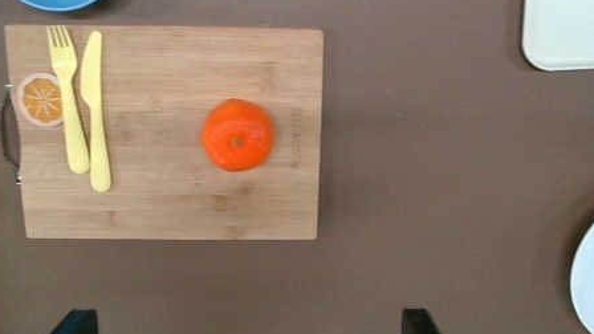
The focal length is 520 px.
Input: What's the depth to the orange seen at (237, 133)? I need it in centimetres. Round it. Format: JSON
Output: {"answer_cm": 50}
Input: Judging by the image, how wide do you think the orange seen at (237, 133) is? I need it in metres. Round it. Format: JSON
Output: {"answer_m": 0.07}
